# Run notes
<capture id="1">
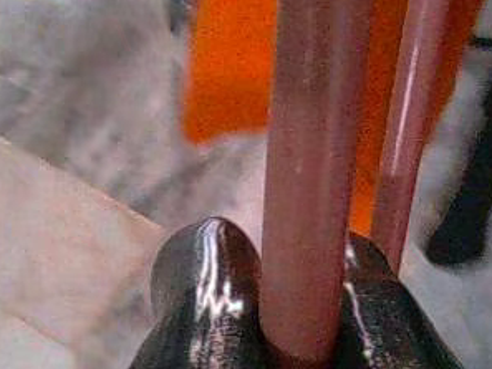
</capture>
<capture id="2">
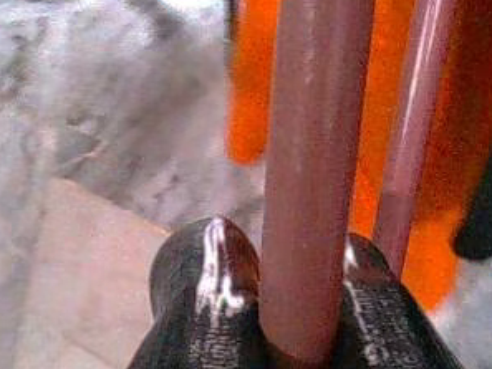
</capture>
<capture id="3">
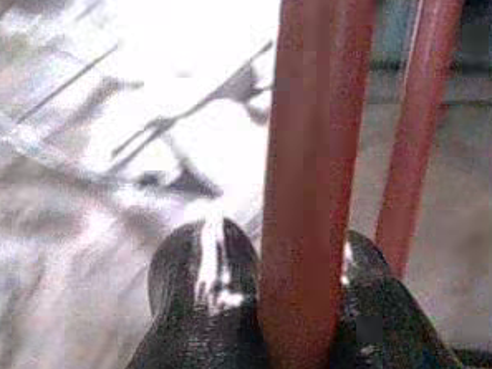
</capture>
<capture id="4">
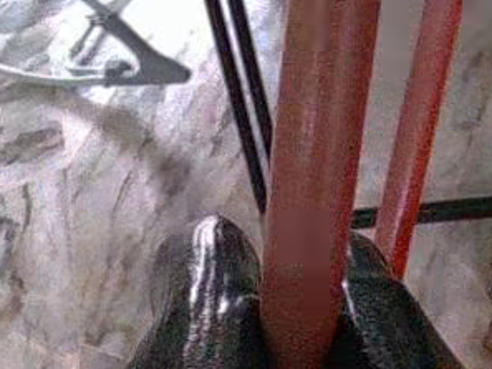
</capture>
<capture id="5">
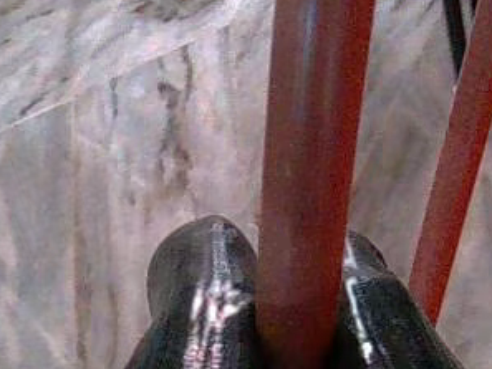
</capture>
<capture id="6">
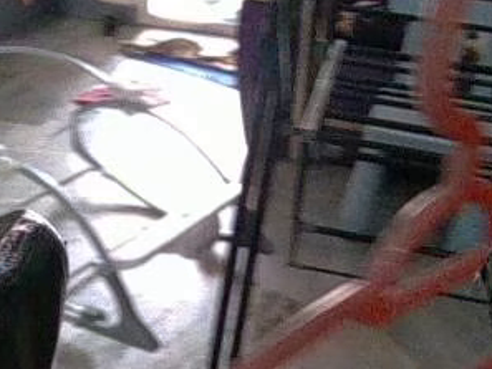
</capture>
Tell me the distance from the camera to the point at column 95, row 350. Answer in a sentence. The camera is separated from the point at column 95, row 350 by 1166 millimeters.
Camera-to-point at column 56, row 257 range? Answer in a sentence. The estimated depth of the point at column 56, row 257 from the camera is 98 millimeters.
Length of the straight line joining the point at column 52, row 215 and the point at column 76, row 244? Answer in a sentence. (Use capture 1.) The 3D distance between the point at column 52, row 215 and the point at column 76, row 244 comes to 59 millimeters.
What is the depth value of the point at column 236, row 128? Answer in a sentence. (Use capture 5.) In camera coordinates, the point at column 236, row 128 has a depth of 971 millimeters.
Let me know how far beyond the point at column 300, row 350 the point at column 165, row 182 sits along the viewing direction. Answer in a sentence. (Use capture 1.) The point at column 165, row 182 is farther from the camera than the point at column 300, row 350 by 874 millimeters.
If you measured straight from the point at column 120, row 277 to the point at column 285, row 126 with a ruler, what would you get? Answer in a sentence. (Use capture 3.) The distance separating the point at column 120, row 277 and the point at column 285, row 126 is roughly 1074 millimeters.
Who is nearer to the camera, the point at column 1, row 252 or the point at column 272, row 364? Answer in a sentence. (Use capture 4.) Checking the point at column 1, row 252 against the point at column 272, row 364, the one with less depth is the point at column 272, row 364.
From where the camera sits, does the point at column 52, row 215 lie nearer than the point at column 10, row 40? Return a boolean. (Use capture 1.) true
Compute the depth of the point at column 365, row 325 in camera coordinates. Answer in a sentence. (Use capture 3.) The point at column 365, row 325 is at a depth of 68 millimeters.
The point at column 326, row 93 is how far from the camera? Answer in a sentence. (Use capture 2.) The point at column 326, row 93 sits 62 millimeters from the camera.
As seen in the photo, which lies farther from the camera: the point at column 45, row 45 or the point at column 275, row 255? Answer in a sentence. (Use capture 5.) Of the point at column 45, row 45 and the point at column 275, row 255, the one farther from the camera is the point at column 45, row 45.
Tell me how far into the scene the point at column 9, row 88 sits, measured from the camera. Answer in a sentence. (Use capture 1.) Along the camera's viewing axis, the point at column 9, row 88 is 1044 millimeters out.
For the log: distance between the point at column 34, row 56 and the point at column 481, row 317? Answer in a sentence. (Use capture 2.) The distance separating the point at column 34, row 56 and the point at column 481, row 317 is roughly 919 millimeters.
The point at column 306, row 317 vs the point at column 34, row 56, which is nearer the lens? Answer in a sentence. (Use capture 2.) Out of the point at column 306, row 317 and the point at column 34, row 56, closest to the camera is the point at column 306, row 317.
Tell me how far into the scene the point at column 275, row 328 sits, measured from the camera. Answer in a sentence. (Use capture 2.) Along the camera's viewing axis, the point at column 275, row 328 is 68 millimeters out.
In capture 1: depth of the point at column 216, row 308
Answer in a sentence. Relative to the camera, the point at column 216, row 308 sits at a depth of 68 millimeters.
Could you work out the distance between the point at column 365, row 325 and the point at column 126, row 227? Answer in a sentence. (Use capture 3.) Measured in 3D, the distance from the point at column 365, row 325 to the point at column 126, row 227 is 1153 millimeters.
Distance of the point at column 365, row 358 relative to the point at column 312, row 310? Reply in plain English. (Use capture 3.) Straight-line distance, the point at column 312, row 310 to the point at column 365, row 358: 7 millimeters.
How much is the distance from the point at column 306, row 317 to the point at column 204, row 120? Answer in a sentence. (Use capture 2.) In the real scene, the point at column 306, row 317 and the point at column 204, row 120 are separated by 1061 millimeters, point to point.
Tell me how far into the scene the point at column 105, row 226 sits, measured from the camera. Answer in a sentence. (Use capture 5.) The scene depth at the point at column 105, row 226 is 1027 millimeters.
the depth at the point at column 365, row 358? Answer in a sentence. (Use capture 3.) The image puts the point at column 365, row 358 at a depth of 64 millimeters.
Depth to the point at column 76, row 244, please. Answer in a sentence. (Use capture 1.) Measured from the camera, the point at column 76, row 244 is 889 millimeters away.
